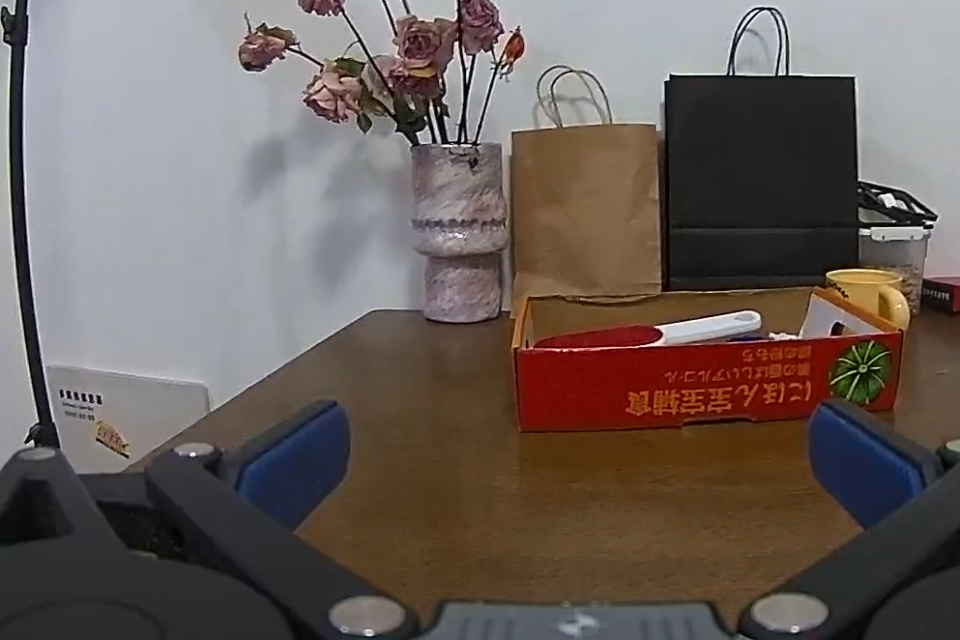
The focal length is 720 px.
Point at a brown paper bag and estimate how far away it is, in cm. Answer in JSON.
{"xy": [586, 207], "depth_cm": 97.9}
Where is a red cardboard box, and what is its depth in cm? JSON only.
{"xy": [707, 386], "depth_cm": 56.2}
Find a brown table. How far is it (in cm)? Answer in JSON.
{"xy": [489, 511], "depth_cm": 42.8}
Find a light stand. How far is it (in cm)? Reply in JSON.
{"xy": [16, 68], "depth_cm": 74.2}
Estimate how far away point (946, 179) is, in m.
1.000
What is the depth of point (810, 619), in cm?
5.9
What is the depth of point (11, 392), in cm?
116.8
